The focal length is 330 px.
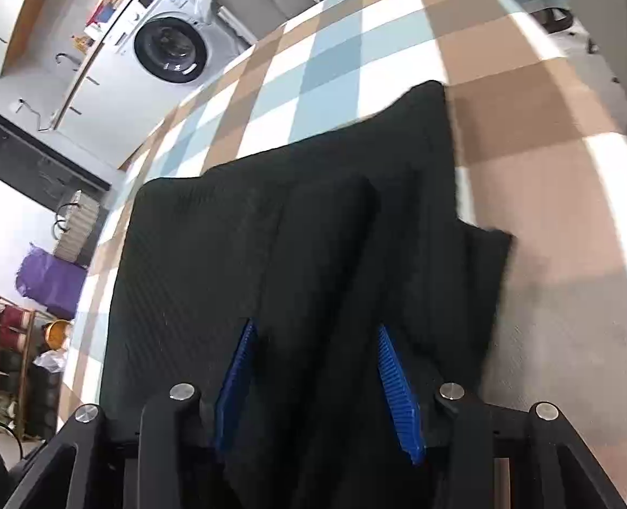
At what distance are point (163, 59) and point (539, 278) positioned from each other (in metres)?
2.23

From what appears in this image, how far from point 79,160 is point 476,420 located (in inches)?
135.09

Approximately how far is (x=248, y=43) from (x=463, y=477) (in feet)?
6.71

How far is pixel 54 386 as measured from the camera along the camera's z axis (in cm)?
118.2

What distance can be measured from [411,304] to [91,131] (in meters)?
3.17

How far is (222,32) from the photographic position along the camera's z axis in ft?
4.88

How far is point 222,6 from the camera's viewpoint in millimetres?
1211

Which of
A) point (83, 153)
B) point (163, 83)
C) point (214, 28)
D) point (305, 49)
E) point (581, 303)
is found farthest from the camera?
point (83, 153)

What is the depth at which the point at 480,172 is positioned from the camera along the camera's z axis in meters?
0.14

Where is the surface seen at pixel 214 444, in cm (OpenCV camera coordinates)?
(-2.2, 4.2, 6.2)

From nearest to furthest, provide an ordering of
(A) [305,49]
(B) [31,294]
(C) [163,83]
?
(A) [305,49]
(B) [31,294]
(C) [163,83]

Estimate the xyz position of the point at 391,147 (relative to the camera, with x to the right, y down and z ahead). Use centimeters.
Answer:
(4.2, -5.8, 17.0)

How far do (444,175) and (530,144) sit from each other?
0.05 m

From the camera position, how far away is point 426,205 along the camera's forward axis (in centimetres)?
14.6

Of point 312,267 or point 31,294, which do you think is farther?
point 31,294

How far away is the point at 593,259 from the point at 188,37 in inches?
79.27

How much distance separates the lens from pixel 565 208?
108 mm

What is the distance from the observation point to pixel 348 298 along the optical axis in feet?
0.47

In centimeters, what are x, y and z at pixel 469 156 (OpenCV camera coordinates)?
(7.8, -4.9, 14.9)

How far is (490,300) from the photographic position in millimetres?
116

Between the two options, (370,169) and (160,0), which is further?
(160,0)

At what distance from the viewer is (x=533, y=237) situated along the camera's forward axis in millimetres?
115

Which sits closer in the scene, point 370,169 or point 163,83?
point 370,169
